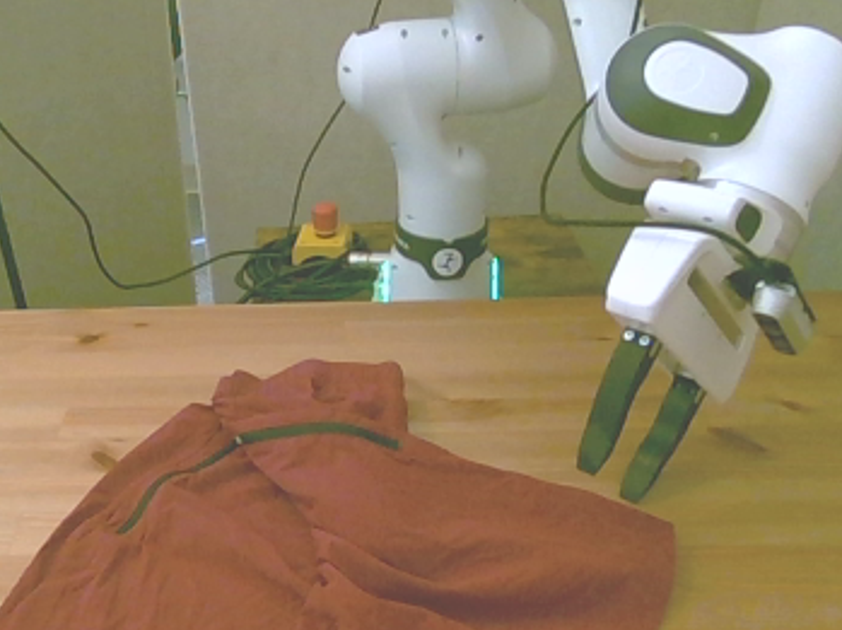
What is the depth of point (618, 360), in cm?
64.7
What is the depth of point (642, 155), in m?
0.699
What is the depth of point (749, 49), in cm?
66.6
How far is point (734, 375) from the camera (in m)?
0.729
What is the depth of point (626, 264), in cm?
62.3
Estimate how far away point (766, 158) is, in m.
0.652
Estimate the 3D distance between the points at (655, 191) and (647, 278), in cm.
7.2
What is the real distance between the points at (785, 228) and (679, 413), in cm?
15.2
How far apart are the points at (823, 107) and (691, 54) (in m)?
0.096
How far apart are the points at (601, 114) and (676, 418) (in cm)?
23.3
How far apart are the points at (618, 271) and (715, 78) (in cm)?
15.6
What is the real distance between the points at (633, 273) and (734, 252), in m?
0.079
